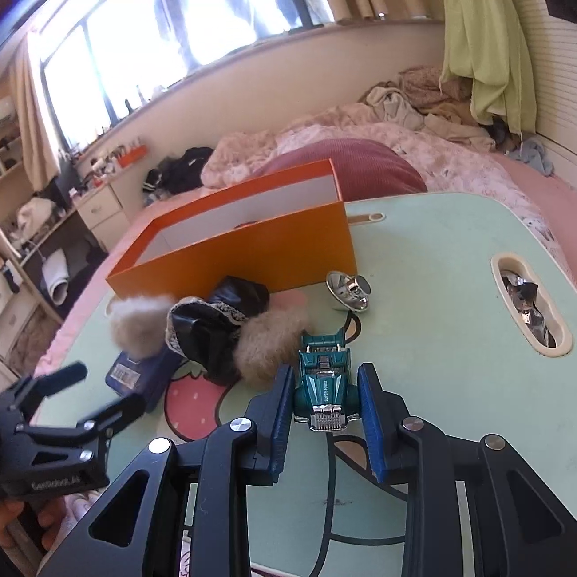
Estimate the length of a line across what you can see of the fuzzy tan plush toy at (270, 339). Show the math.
Actual size ≈ 5.3 cm
Opposite edges: (255, 387), (281, 309)
Size in the image = √((281 − 255)² + (387 − 309)²) = 82 px
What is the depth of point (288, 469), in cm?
13.7
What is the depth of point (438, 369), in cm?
16.0
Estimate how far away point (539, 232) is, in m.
0.284
